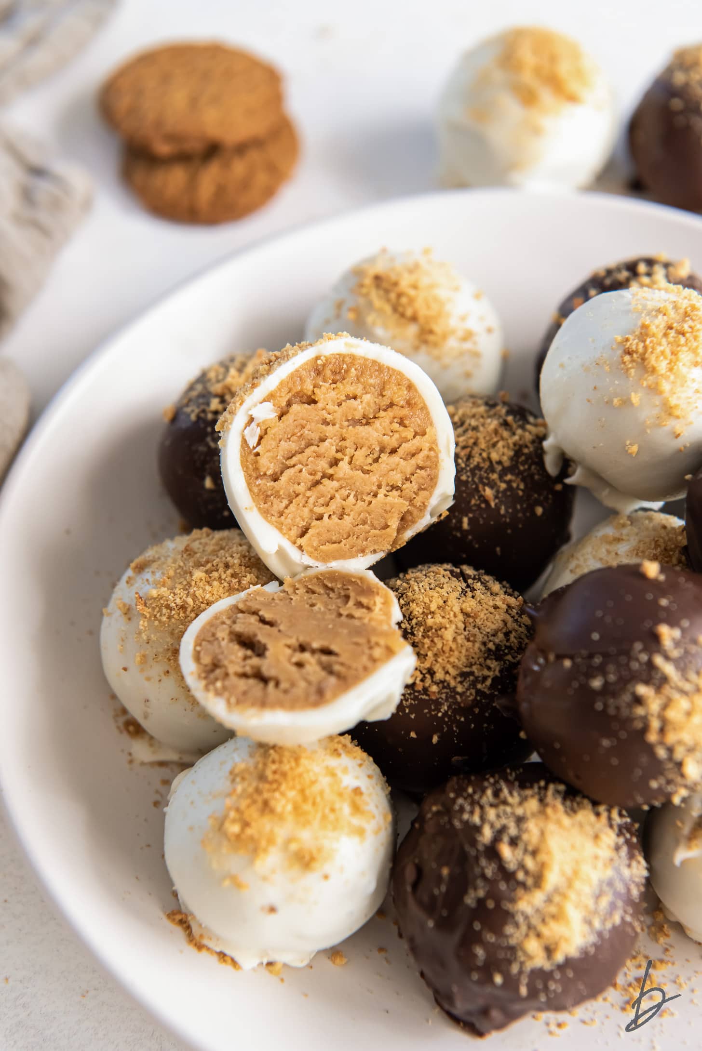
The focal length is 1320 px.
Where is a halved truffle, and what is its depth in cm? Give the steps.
Position in the image: (299, 656)
Edges: (185, 675), (404, 641)
Size in pixels = sqrt((404 - 185)^2 + (675 - 641)^2) = 222 px
Physical size: about 3.0 cm
Depth = focal length * physical size / size in pixels = 1320 * 3.0 / 222 = 17.8 cm
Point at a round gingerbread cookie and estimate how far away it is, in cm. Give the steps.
Position in the image: (192, 100)
Edges: (100, 104), (281, 94)
Size in pixels = sqrt((281 - 100)^2 + (104 - 94)^2) = 181 px
Physical size: about 3.8 cm
Depth = focal length * physical size / size in pixels = 1320 * 3.8 / 181 = 27.7 cm
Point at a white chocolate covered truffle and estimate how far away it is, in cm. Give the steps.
Position in the image: (335, 455)
Edges: (249, 539), (422, 371)
Size in pixels = sqrt((422 - 249)^2 + (539 - 371)^2) = 241 px
Physical size: about 3.6 cm
Depth = focal length * physical size / size in pixels = 1320 * 3.6 / 241 = 19.7 cm
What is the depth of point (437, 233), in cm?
24.3
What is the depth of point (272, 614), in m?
0.186
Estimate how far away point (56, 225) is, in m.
0.268
